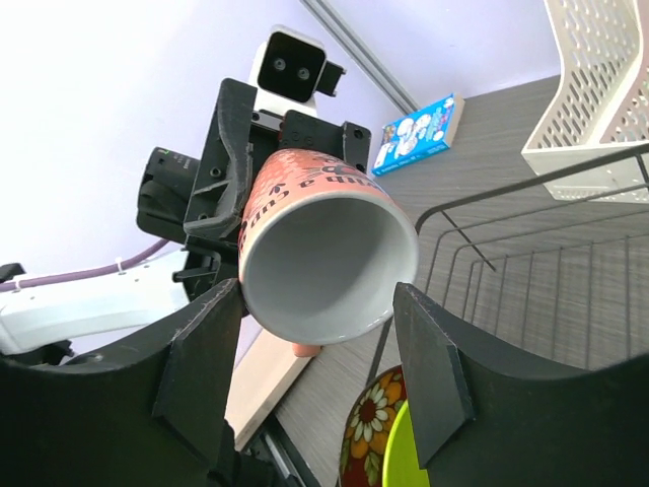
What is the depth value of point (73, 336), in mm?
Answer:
It's roughly 364 millimeters from the lens.
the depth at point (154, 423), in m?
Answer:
0.071 meters.
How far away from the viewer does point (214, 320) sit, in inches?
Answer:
About 4.2 inches from the camera.
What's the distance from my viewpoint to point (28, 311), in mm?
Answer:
It's roughly 342 millimeters from the lens.
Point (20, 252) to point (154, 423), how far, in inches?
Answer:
Looks like 29.6 inches.
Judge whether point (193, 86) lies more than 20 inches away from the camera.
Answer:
yes
